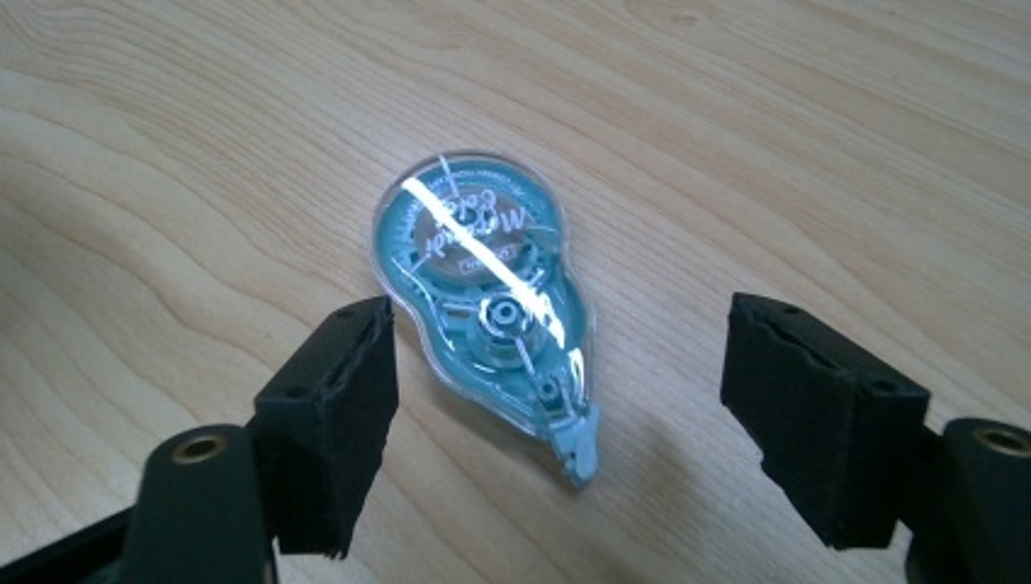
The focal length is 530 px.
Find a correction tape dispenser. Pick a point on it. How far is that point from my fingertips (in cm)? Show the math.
Where the fingertips would meet: at (556, 332), depth: about 11.2 cm
Correction tape dispenser: at (487, 302), depth: about 12.5 cm
Forward = object depth - fingertip depth = 12.5 - 11.2 = 1.3 cm
Right of the fingertips: about -1.5 cm
Down from the fingertips: about -0.6 cm
Straight-line distance = sqrt(forward^2 + right^2 + down^2) = sqrt(1.3^2 + (-1.5)^2 + (-0.6)^2) = 2.1 cm
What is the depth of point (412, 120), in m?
0.170
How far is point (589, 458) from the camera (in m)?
0.108
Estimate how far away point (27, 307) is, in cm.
13.9
